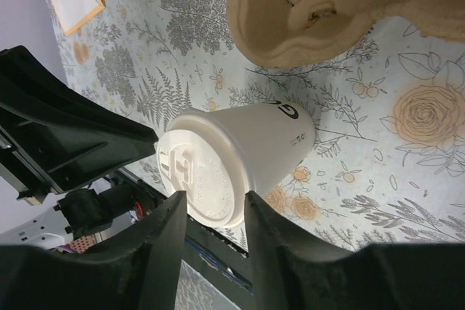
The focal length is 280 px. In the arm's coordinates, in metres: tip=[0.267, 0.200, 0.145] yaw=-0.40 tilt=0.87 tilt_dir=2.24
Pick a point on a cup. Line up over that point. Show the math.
Cup: pixel (230, 150)
Where the gripper would land: (254, 169)
Error right in the image ≈ -0.017 m
Error up in the image ≈ 0.009 m
Image right, in the arm's axes = (cos(yaw), sin(yaw)) = (cos(-0.40), sin(-0.40)) = (0.921, -0.389)
Image up, in the arm's axes = (-sin(yaw), cos(yaw)) = (0.389, 0.921)
Move = error right × image right + error up × image up = -0.017 × (0.921, -0.389) + 0.009 × (0.389, 0.921) = (-0.012, 0.015) m
Goal = tip + move = (0.267, 0.200) + (-0.012, 0.015) = (0.255, 0.215) m
Length of the move = √((-0.012)² + 0.015²) = 0.019 m
Already lined up (within 0.02 m)? 0.019 < 0.02, so yes
